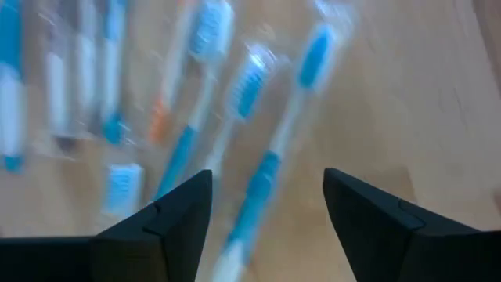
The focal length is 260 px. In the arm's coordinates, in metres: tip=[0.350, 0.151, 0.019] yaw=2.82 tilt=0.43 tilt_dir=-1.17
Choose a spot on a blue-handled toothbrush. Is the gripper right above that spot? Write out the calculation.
Blue-handled toothbrush: pixel (262, 188)
Going straight down, the gripper lands at: (284, 171)
Error right in the image: about -0.011 m
Error up in the image: about -0.010 m
Image right, in the arm's axes = (cos(yaw), sin(yaw)) = (cos(2.82), sin(2.82)) = (-0.949, 0.316)
Image up, in the arm's axes = (-sin(yaw), cos(yaw)) = (-0.316, -0.949)
Move = error right * image right + error up * image up = -0.011 * (-0.949, 0.316) + (-0.010) * (-0.316, -0.949) = (0.014, 0.006) m
Target = tip + move = (0.350, 0.151) + (0.014, 0.006) = (0.364, 0.157) m
Length of the move = sqrt(0.014^2 + 0.006^2) = 0.015 m
Lined up (within 0.02 m)? 0.015 < 0.02, so yes
